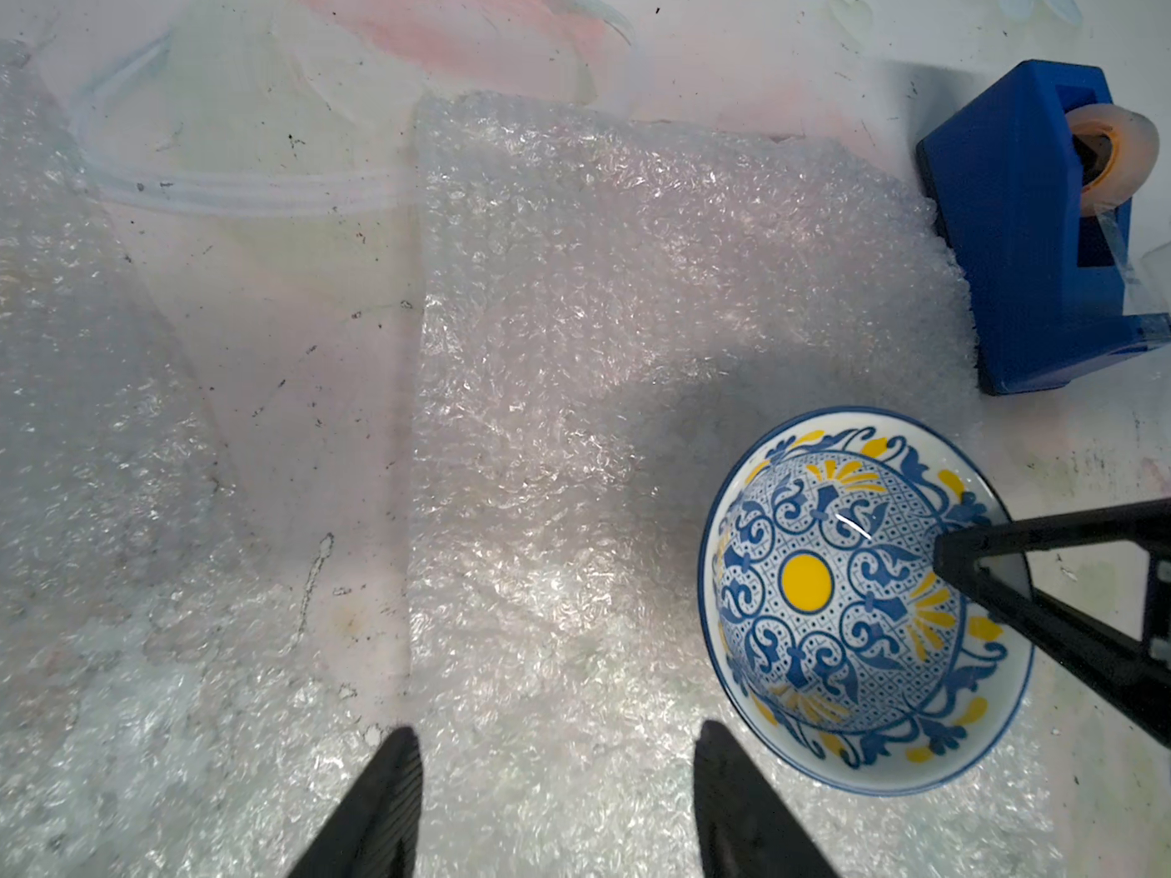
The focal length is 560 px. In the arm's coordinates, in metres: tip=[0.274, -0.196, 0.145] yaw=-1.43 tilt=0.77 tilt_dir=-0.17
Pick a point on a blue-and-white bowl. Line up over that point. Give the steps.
Blue-and-white bowl: pixel (857, 596)
Going straight down, the gripper lands at: (463, 635)
Error right in the picture ≈ 0.156 m
Error up in the picture ≈ 0.012 m
Picture right, in the arm's axes = (cos(yaw), sin(yaw)) = (cos(-1.43), sin(-1.43)) = (0.140, -0.990)
Picture up, in the arm's axes = (-sin(yaw), cos(yaw)) = (0.990, 0.140)
Move = error right × picture right + error up × picture up = 0.156 × (0.140, -0.990) + 0.012 × (0.990, 0.140) = (0.034, -0.153) m
Goal = tip + move = (0.274, -0.196) + (0.034, -0.153) = (0.308, -0.349) m
Length of the move = √(0.034² + (-0.153)²) = 0.157 m
Lined up before moving (within 0.02 m)? 0.157 ≥ 0.02, so no
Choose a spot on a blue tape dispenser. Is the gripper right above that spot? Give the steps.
Blue tape dispenser: pixel (1032, 224)
Going straight down, the gripper lands at: (463, 635)
Error right in the picture ≈ 0.274 m
Error up in the picture ≈ 0.181 m
Picture right, in the arm's axes = (cos(yaw), sin(yaw)) = (cos(-1.43), sin(-1.43)) = (0.140, -0.990)
Picture up, in the arm's axes = (-sin(yaw), cos(yaw)) = (0.990, 0.140)
Move = error right × picture right + error up × picture up = 0.274 × (0.140, -0.990) + 0.181 × (0.990, 0.140) = (0.218, -0.246) m
Goal = tip + move = (0.274, -0.196) + (0.218, -0.246) = (0.492, -0.442) m
Length of the move = √(0.218² + (-0.246)²) = 0.329 m
Lined up (within 0.02 m)? 0.329 ≥ 0.02, so no
